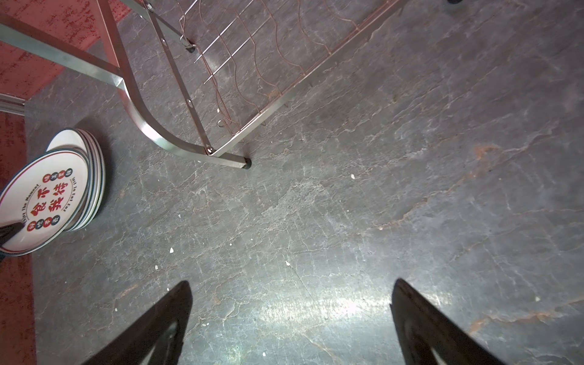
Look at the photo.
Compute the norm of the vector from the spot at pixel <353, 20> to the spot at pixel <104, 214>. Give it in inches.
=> Approximately 22.2 in
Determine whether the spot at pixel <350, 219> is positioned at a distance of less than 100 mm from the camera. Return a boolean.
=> False
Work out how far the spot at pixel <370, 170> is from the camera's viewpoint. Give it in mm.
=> Approximately 248 mm
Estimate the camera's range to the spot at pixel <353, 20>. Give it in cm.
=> Approximately 26.3 cm
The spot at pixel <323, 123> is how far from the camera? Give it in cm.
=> Approximately 27.2 cm
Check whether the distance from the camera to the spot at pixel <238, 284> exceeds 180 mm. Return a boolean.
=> True
